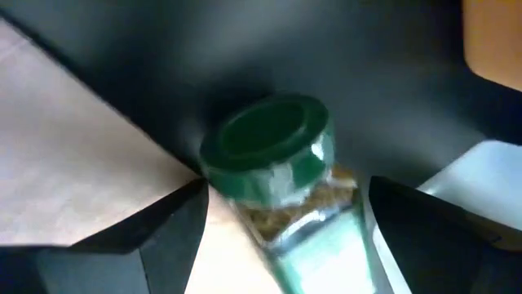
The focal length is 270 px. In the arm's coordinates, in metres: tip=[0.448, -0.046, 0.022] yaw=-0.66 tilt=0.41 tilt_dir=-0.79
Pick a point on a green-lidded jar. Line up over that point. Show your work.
Green-lidded jar: at (273, 155)
Spot straight below the gripper: (287, 192)
Gap right in the picture ~ -0.015 m
Gap up in the picture ~ 0.026 m
Picture right, in the arm's axes = (cos(yaw), sin(yaw)) = (cos(-0.66), sin(-0.66)) = (0.790, -0.613)
Picture up, in the arm's axes = (-sin(yaw), cos(yaw)) = (0.613, 0.790)
Move = gap right * picture right + gap up * picture up = -0.015 * (0.790, -0.613) + 0.026 * (0.613, 0.790) = (0.004, 0.030) m
Goal = tip + move = (0.448, -0.046) + (0.004, 0.030) = (0.452, -0.016) m
Distance to move = sqrt(0.004**2 + 0.030**2) = 0.030 m
Lined up before the move (within 0.02 m)? 0.030 >= 0.02, so no
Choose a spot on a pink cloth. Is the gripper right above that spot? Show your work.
Pink cloth: at (73, 147)
Spot straight below the gripper: (287, 192)
Gap right in the picture ~ -0.073 m
Gap up in the picture ~ 0.024 m
Picture right, in the arm's axes = (cos(yaw), sin(yaw)) = (cos(-0.66), sin(-0.66)) = (0.790, -0.613)
Picture up, in the arm's axes = (-sin(yaw), cos(yaw)) = (0.613, 0.790)
Move = gap right * picture right + gap up * picture up = -0.073 * (0.790, -0.613) + 0.024 * (0.613, 0.790) = (-0.043, 0.064) m
Goal = tip + move = (0.448, -0.046) + (-0.043, 0.064) = (0.405, 0.018) m
Distance to move = sqrt((-0.043)**2 + 0.064**2) = 0.077 m
Lined up (within 0.02 m)? 0.077 >= 0.02, so no
